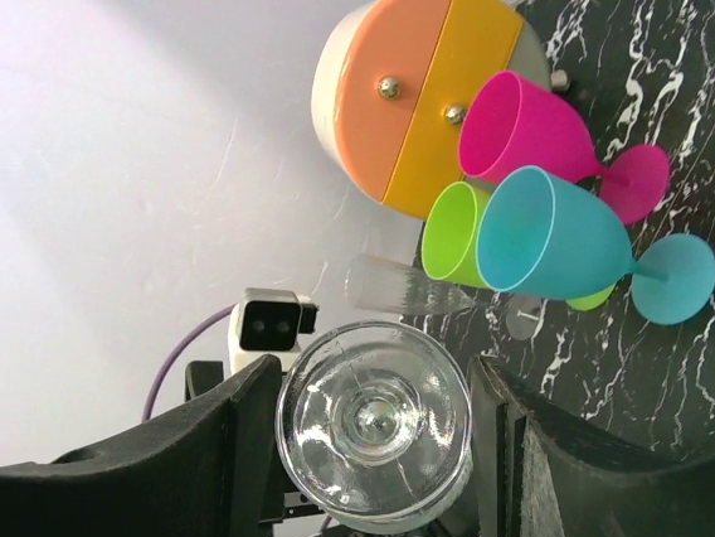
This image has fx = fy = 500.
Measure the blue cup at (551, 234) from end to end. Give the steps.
True size: about 10.3 cm
Opposite edges: (481, 223), (630, 247)
Apparent size = sqrt((630 - 481)^2 + (247 - 223)^2) = 151 px
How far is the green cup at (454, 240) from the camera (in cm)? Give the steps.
True size: about 8.5 cm
Opposite edges: (453, 282), (456, 182)
Apparent size = sqrt((456 - 453)^2 + (282 - 182)^2) = 100 px
Distance = focal length * true size / apparent size = 500 * 8.5 / 100 = 42.5 cm
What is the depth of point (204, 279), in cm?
74.8
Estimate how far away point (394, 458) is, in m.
0.136
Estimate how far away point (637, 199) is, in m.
0.442
